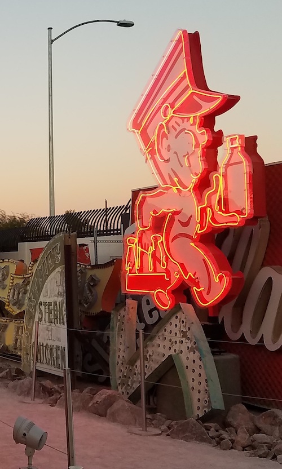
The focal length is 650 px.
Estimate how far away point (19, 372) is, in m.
14.062
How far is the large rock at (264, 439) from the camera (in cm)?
796.1
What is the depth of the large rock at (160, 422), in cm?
940.6
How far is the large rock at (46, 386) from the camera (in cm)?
1185.9
